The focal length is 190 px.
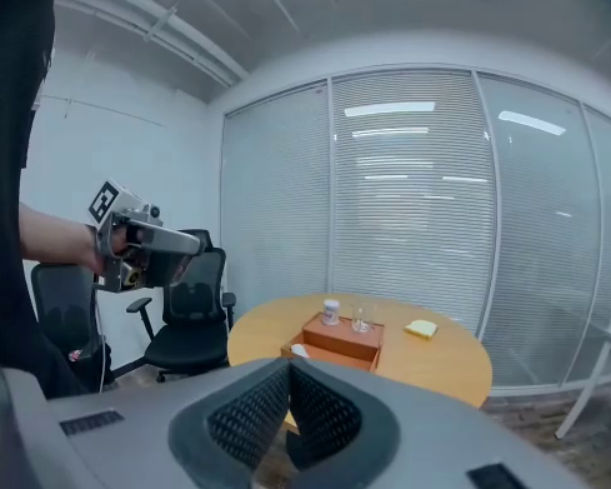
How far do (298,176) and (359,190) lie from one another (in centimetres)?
48.1

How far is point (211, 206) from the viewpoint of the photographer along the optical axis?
175.9 cm

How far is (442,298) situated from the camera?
1077mm

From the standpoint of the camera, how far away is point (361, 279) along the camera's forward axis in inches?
50.44

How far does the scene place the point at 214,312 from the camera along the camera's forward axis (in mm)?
1296

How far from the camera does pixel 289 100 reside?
57.47 inches

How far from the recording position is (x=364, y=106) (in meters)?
1.234

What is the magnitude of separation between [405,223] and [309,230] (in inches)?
26.48

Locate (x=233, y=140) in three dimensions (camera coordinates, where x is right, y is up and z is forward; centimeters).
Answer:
(-69.2, 103.4, 168.7)

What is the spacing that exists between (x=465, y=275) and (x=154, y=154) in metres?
2.574

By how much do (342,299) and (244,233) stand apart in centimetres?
105.6

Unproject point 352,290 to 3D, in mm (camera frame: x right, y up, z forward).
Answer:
(342, -325, 1302)

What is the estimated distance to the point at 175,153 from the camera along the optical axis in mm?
1504

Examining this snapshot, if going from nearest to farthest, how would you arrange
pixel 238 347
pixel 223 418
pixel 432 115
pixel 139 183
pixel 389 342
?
1. pixel 223 418
2. pixel 238 347
3. pixel 389 342
4. pixel 432 115
5. pixel 139 183

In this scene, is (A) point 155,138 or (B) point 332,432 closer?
(B) point 332,432

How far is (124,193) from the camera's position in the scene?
18.7 centimetres

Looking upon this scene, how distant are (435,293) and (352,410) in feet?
4.495

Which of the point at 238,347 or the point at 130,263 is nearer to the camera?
the point at 130,263

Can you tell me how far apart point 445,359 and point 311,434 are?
0.658m

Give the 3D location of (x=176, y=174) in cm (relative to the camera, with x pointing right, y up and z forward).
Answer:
(-119.2, 69.0, 152.7)

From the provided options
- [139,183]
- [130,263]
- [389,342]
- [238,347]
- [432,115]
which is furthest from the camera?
[139,183]

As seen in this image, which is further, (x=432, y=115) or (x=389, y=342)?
(x=432, y=115)

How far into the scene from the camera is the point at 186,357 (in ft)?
2.663
